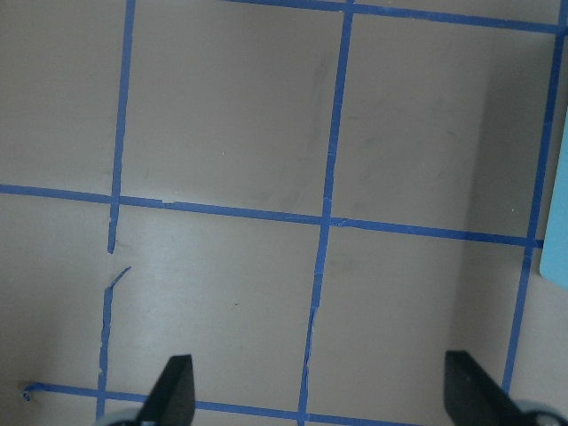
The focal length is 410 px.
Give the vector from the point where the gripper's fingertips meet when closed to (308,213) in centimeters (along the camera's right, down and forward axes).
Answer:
(1.1, -5.6, 32.0)

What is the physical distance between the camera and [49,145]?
47.6cm

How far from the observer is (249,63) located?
0.465 m

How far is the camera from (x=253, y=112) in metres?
0.470

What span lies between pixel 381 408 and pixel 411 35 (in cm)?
44.1

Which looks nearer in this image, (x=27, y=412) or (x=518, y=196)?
(x=518, y=196)

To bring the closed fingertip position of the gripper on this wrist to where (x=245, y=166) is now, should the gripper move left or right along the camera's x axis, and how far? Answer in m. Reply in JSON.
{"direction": "left", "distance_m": 0.062}

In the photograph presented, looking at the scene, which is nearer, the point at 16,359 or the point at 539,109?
the point at 539,109

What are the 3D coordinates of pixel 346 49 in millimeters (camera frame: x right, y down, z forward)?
(64, -181, 462)

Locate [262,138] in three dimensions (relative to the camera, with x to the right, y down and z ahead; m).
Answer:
(-0.031, -0.083, 0.472)

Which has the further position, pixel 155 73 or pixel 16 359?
pixel 16 359

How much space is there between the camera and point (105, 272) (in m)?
0.490

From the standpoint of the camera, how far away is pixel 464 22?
1.500 feet

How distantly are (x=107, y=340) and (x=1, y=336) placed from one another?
132 mm

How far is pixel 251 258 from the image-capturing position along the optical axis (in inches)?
19.13

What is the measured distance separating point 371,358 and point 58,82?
0.490 m

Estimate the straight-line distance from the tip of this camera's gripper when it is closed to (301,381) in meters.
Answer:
0.371

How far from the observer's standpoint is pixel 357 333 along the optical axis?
493mm

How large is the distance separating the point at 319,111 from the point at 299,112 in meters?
0.023

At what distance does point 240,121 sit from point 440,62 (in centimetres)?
23.6

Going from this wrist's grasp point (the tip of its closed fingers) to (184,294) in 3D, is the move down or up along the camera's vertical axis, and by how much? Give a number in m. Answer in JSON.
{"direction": "down", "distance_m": 0.041}

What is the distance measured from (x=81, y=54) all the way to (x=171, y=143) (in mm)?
142

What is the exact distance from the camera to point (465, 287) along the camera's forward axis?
1.593 ft

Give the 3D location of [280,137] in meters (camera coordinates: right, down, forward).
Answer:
(-0.010, -0.084, 0.472)

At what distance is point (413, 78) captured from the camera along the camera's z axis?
0.464m
